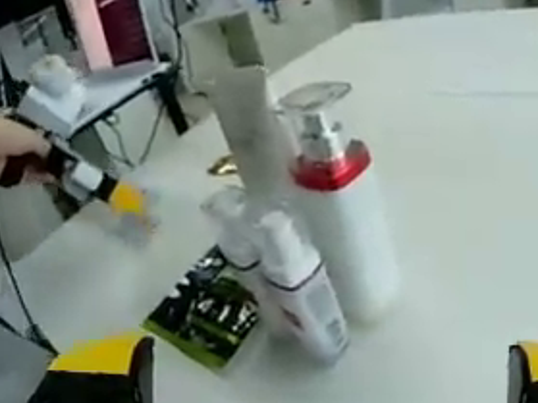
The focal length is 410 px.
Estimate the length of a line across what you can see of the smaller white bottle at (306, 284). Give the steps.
Real span ≈ 3.4 cm
Opposite edges: (272, 298), (326, 277)
Apparent span = √((326 - 272)² + (298 - 277)²) = 58 px
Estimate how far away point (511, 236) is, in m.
0.303
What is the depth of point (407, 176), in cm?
42.8
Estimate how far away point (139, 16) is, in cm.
69.4
